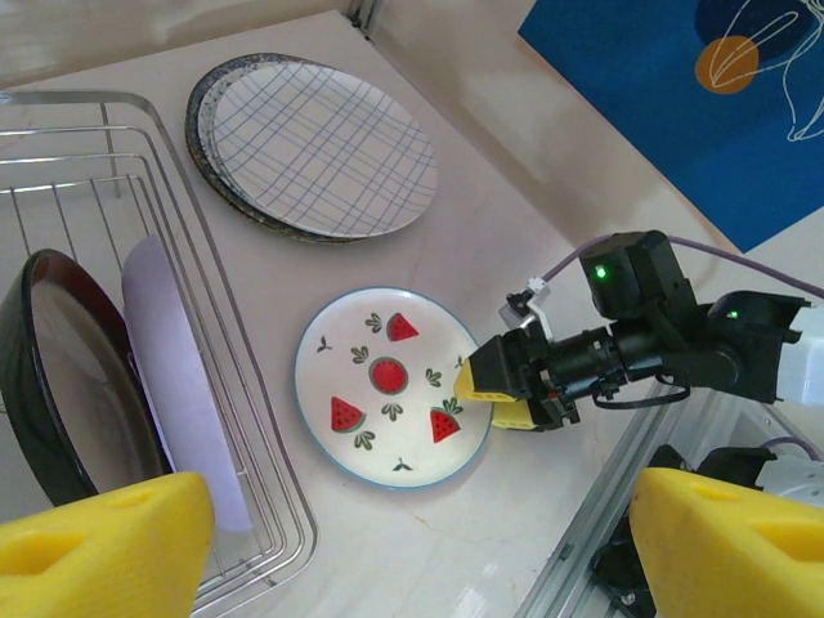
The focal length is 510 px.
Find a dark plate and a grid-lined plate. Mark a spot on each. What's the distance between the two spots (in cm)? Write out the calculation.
Dark plate: at (70, 456), depth ≈ 21.7 cm
Grid-lined plate: at (318, 151), depth ≈ 56.7 cm
Gap across the image ≈ 24.4 cm
Depth gap = 56.7 − 21.7 = 35.0 cm
Straight-line distance = √(gap across the image² + depth gap²) = √(24.4² + 35.0²) = 42.7 cm
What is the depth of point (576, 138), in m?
0.705
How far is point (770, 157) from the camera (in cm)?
57.1
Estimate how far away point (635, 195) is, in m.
0.693
